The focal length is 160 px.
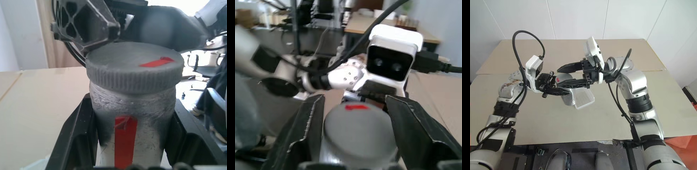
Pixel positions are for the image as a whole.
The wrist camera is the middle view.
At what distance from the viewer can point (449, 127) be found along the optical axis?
43.0cm

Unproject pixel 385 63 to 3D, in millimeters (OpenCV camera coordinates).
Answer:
(35, -20, 148)

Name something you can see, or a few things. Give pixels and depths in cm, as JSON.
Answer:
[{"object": "lid", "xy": [356, 128], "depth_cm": 9.2}]

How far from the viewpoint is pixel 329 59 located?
27.2 cm

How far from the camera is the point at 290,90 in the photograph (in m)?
0.280

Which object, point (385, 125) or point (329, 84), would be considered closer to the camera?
point (385, 125)

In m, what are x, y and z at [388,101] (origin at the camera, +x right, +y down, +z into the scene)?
(0.028, 0.012, 0.113)

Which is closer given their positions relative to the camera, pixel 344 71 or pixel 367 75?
pixel 367 75

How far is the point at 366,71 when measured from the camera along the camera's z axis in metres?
0.169

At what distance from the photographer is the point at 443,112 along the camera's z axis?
19.14 inches

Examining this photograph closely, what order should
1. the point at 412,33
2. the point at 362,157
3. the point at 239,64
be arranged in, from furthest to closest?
1. the point at 239,64
2. the point at 412,33
3. the point at 362,157

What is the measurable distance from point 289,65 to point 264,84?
0.183 feet

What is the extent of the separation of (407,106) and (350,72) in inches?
6.81

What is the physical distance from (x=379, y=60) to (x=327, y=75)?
0.129m

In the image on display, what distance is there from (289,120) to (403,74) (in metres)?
0.117

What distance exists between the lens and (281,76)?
0.849 ft

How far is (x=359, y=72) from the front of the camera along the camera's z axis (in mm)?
248

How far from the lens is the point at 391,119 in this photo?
105 mm
